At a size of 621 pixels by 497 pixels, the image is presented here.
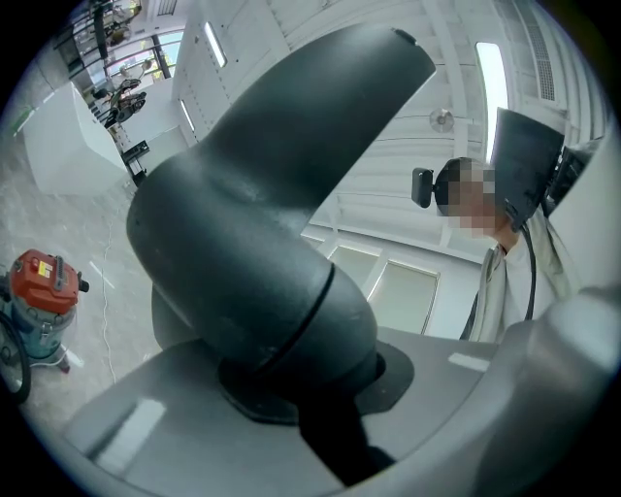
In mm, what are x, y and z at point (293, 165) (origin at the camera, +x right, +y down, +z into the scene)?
(-9, -47, 78)

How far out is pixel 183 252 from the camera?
6.1cm

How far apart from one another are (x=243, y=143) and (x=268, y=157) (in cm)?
1.8

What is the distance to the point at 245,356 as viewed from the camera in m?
0.07

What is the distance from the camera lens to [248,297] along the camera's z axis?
0.07m

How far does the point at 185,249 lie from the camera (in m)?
0.06

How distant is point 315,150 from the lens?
0.07 metres

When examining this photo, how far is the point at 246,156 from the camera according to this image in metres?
0.07

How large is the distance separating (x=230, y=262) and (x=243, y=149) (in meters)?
0.06

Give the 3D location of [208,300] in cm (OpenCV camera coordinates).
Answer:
(-5.2, 2.7, 6.4)

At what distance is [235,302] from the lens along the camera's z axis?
0.06 meters

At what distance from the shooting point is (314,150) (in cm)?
7.5

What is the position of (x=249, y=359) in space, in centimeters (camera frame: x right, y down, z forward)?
(-3.4, 6.4, 6.8)

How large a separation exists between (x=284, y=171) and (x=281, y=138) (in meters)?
0.02

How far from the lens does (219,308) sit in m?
0.06
